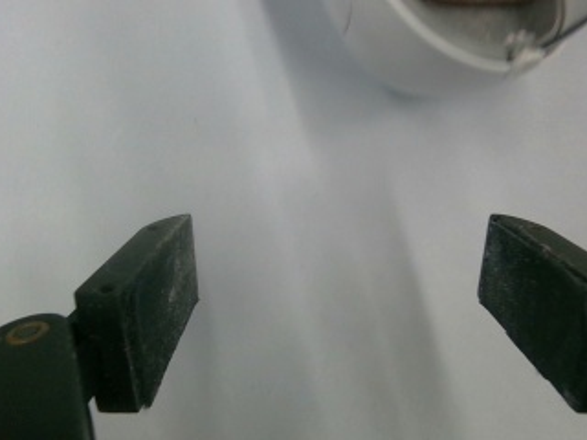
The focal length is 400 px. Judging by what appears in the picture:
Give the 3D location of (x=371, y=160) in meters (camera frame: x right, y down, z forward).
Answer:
(0.030, -0.023, 0.150)

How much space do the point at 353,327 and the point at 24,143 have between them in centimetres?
14.4

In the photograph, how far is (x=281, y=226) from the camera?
0.149m

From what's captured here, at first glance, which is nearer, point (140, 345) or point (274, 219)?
point (140, 345)

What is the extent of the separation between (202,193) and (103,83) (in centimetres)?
6.0

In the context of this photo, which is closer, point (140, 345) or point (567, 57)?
point (140, 345)

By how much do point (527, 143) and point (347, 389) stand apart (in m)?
0.113

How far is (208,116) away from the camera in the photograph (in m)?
0.155

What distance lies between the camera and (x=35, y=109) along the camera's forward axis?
0.521 feet

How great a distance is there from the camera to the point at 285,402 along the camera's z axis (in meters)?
0.142

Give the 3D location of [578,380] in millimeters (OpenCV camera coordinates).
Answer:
(50, 28, 67)

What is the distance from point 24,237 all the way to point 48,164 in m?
0.029

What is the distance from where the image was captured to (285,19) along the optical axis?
6.20 inches

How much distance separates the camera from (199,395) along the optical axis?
0.144 meters

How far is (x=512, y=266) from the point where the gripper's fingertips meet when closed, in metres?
0.044

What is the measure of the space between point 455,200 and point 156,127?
117mm

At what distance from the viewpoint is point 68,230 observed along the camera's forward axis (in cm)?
15.3

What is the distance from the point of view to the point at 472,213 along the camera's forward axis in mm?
146

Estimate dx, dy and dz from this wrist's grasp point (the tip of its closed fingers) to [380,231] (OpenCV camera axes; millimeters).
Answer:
(19, -2, 35)

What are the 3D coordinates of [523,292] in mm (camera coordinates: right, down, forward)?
(48, 15, 81)

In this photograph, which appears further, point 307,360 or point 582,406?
point 307,360

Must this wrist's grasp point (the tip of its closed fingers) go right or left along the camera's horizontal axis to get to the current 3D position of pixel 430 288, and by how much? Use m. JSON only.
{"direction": "right", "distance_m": 0.037}

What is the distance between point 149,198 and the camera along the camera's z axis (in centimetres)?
15.3

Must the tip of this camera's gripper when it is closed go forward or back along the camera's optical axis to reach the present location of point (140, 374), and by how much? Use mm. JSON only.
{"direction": "back", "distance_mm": 41}
